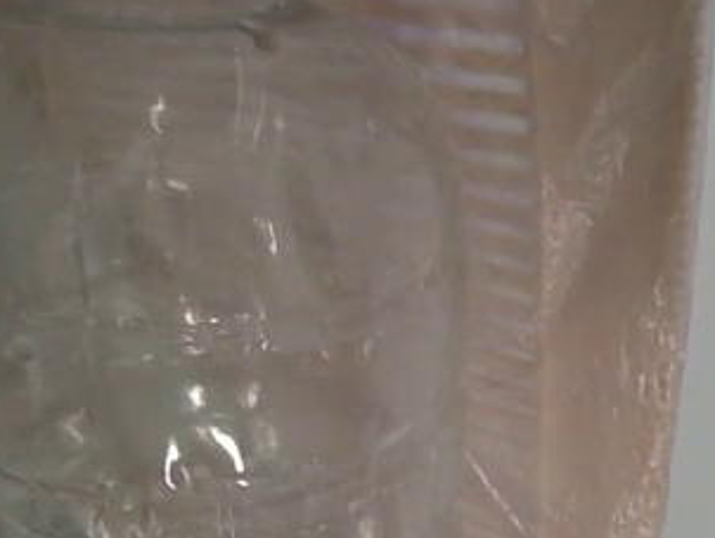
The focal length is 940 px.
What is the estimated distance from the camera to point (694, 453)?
559 millimetres

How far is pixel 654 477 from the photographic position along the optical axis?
146 mm

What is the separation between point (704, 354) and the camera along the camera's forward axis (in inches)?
20.35

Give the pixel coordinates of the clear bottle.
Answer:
(176, 420)

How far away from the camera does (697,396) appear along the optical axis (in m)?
0.535

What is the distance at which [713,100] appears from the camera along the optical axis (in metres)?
0.440
